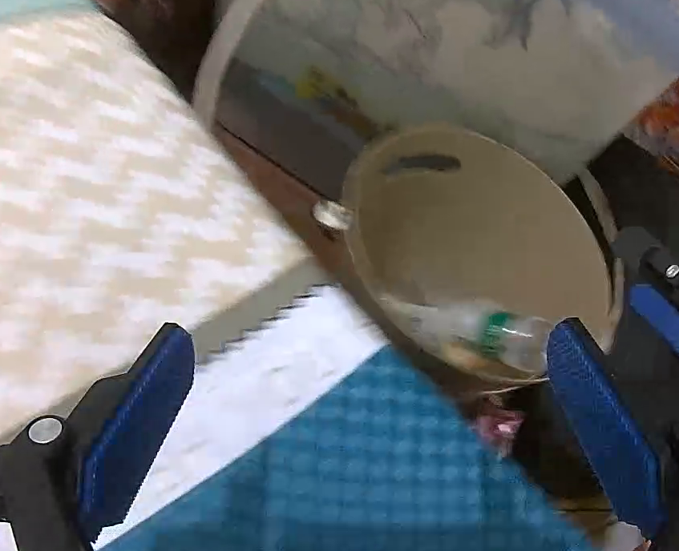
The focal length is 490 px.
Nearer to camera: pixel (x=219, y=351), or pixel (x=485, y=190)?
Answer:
pixel (x=219, y=351)
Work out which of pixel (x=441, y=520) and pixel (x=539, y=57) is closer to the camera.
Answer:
pixel (x=441, y=520)
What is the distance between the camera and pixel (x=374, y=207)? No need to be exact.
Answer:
around 39 cm
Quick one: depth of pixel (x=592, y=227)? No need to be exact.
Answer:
around 67 cm
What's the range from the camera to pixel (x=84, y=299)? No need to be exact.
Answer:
around 21 cm
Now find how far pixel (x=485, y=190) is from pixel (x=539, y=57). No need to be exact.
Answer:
around 13 cm
